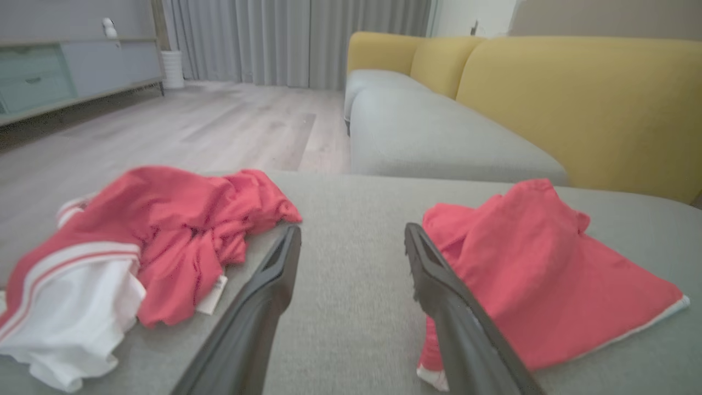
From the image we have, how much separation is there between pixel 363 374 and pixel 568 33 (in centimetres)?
167.4

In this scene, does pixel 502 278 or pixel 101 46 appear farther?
pixel 101 46

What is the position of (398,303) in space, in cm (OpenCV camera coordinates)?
(4.2, 8.3, 23.7)

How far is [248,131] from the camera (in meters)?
1.782

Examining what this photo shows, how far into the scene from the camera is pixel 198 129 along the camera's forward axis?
1751mm

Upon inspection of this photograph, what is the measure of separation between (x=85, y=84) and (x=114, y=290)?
2290 mm

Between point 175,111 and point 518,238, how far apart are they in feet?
8.247

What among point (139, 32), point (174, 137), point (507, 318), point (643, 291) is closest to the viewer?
point (507, 318)

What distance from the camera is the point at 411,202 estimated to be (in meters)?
0.389

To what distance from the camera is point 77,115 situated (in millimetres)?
1827

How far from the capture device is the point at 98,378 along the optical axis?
0.567ft

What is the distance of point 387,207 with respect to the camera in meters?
0.370

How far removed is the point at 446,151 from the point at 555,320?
54.7 cm

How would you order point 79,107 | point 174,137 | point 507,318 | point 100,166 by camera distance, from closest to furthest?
1. point 507,318
2. point 100,166
3. point 174,137
4. point 79,107

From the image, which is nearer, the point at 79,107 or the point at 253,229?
the point at 253,229

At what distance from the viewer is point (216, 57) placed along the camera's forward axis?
3310mm

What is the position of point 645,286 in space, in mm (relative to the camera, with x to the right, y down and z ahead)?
(305, 79, 261)

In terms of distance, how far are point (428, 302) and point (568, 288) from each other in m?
0.254

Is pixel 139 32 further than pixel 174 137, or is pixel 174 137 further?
pixel 139 32

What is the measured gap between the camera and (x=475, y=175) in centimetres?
67.7

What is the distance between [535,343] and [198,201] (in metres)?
0.318

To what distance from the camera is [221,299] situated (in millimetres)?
230

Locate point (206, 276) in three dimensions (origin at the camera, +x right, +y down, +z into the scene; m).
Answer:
(-0.119, 0.055, 0.218)
